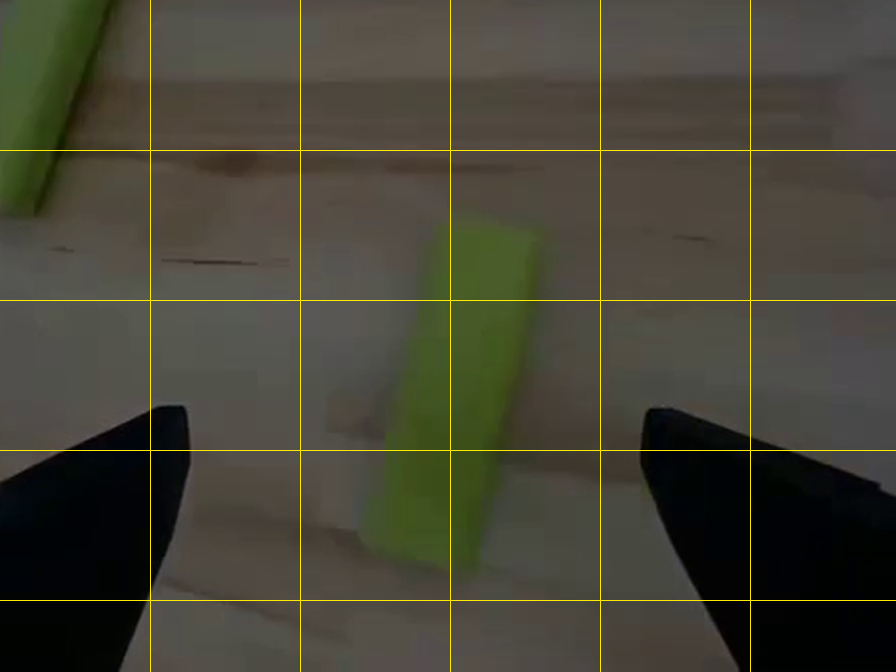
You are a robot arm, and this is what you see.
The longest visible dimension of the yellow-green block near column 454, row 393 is 75 mm.
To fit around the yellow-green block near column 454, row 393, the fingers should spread 25 mm.
